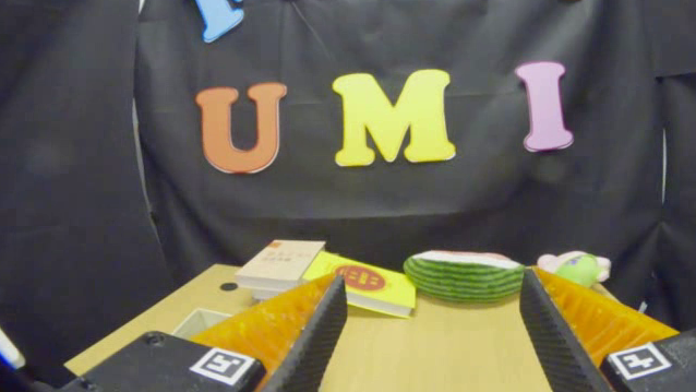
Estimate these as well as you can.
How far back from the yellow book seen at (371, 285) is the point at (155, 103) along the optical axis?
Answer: 303 mm
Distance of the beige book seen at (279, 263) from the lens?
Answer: 917 mm
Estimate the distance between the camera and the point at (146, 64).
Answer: 1125 mm
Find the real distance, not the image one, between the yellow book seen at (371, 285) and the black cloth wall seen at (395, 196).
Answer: 362 mm
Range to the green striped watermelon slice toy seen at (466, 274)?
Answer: 765 mm
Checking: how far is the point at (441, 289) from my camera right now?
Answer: 809 mm
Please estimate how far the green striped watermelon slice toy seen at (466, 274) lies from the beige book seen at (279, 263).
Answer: 466 mm
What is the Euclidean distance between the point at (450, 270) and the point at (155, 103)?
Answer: 1165 mm
